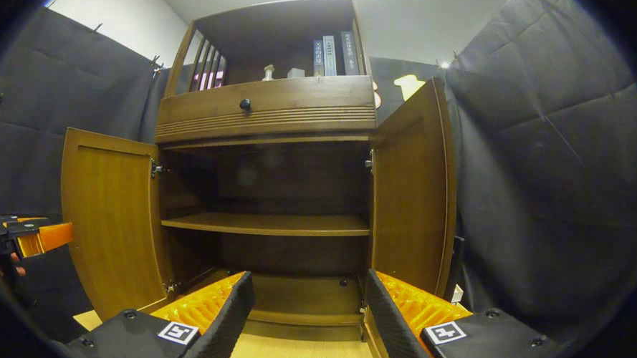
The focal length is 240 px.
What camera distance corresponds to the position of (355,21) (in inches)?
20.57

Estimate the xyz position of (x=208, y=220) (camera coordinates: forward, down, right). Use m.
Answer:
(0.532, 0.122, -0.280)

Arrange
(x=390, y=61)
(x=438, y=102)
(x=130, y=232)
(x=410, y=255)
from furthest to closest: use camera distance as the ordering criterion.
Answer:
(x=390, y=61), (x=130, y=232), (x=410, y=255), (x=438, y=102)

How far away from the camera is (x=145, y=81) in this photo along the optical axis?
39.17 inches

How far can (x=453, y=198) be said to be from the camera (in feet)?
0.575

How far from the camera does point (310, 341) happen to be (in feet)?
1.538

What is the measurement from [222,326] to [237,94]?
508mm

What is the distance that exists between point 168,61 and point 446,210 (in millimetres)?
1861

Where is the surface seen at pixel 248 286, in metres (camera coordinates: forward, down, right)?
(0.134, 0.082, -0.047)

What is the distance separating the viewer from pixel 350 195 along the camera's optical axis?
2.512ft

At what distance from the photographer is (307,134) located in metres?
0.458

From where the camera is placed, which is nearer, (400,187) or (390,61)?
(400,187)

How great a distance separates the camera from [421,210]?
23.0 cm

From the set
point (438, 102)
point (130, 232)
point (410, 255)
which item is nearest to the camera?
point (438, 102)

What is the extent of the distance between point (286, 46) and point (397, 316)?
99.7 centimetres

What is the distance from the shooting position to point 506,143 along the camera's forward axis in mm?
672

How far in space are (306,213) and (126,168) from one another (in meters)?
0.574

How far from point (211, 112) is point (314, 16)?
53.7 cm

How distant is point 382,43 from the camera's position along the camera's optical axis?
1.152 metres

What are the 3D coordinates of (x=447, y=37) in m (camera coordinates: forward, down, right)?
(1.072, -1.067, 0.871)

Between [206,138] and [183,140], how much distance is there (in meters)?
0.068

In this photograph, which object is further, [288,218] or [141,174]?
[288,218]

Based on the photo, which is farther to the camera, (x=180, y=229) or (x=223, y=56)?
(x=223, y=56)
